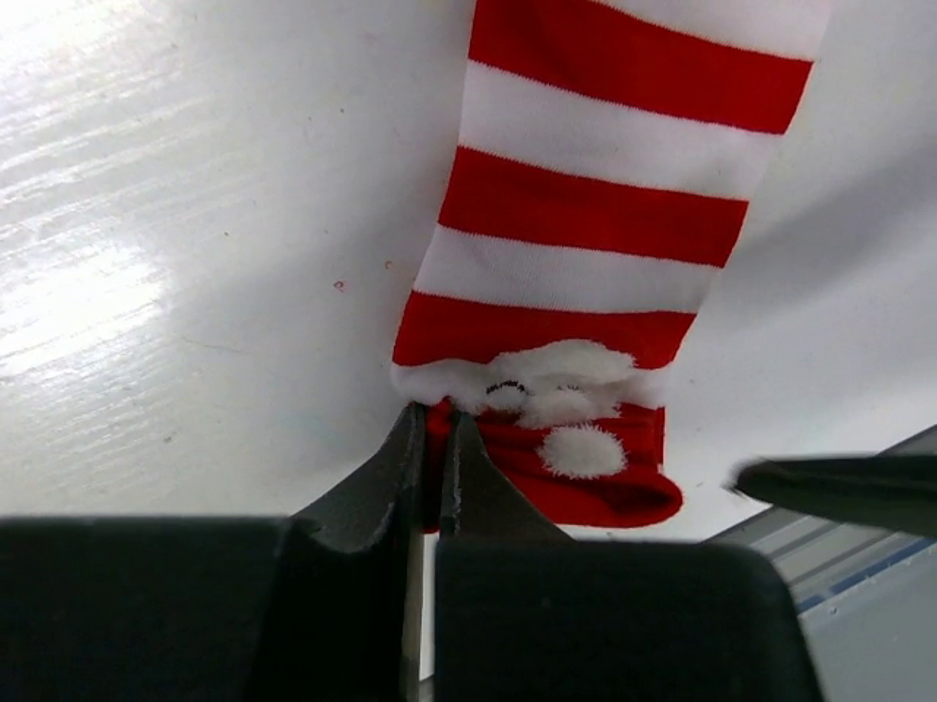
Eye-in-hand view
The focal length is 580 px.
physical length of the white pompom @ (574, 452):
2.2 centimeters.
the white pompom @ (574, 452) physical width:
1.3 centimeters.
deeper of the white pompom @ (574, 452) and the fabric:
The white pompom.
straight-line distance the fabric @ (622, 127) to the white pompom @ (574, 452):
8.1 centimeters.
